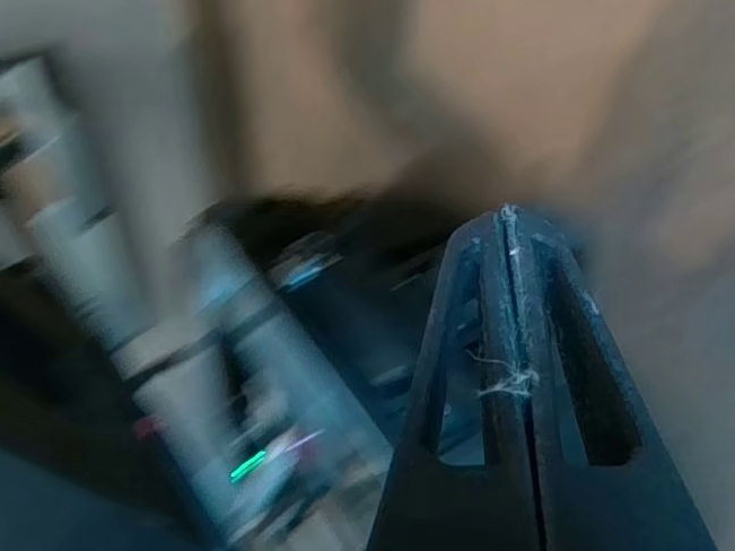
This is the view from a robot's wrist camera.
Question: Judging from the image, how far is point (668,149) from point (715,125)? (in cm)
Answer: Point (668,149) and point (715,125) are 4.1 cm apart.

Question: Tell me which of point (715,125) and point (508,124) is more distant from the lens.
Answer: When point (715,125) and point (508,124) are compared by camera distance, the farther is point (508,124).

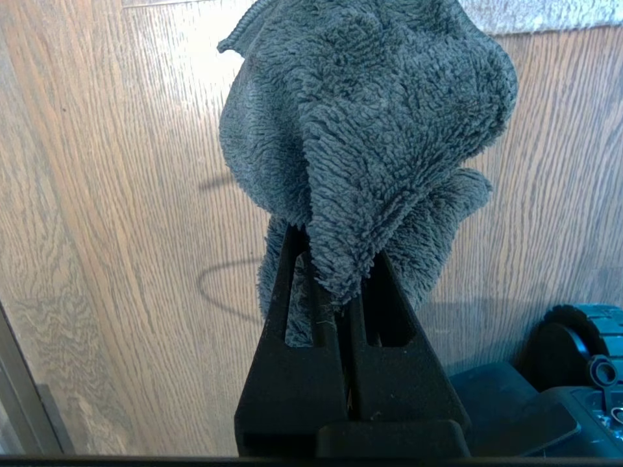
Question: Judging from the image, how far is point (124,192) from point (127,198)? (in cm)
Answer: Point (124,192) and point (127,198) are 0.8 cm apart.

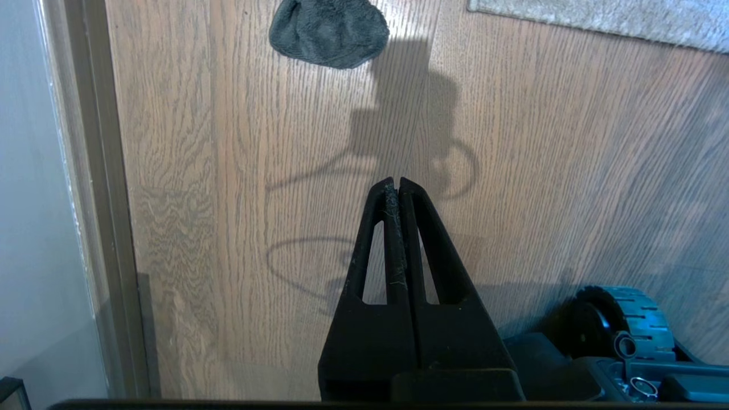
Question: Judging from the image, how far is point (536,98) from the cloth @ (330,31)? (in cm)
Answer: Point (536,98) and the cloth @ (330,31) are 25.5 cm apart.

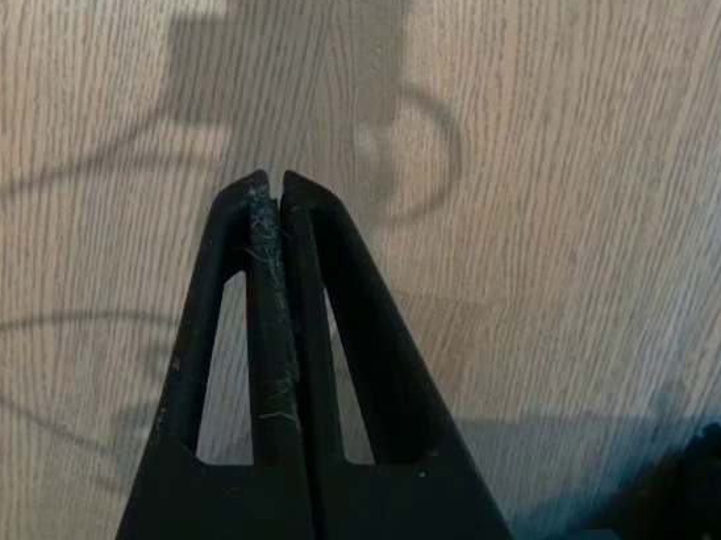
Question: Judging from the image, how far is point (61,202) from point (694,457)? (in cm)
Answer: Point (61,202) and point (694,457) are 42.7 cm apart.

